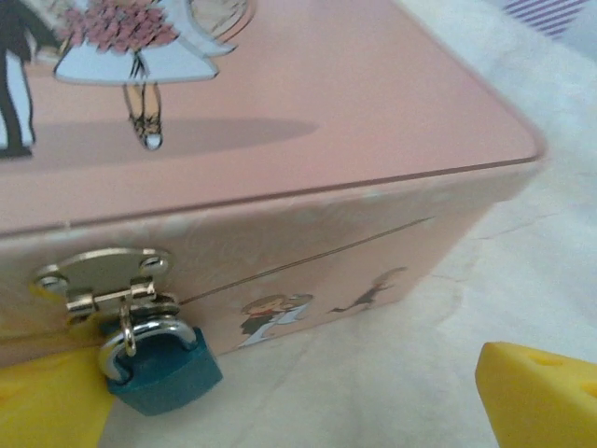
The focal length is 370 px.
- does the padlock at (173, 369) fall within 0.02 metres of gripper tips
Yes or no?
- No.
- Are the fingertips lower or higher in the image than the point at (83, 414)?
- Higher.
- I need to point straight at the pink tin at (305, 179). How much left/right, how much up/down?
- Right by 0.002 metres and up by 0.049 metres.
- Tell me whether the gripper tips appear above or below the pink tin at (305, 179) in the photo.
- Below.
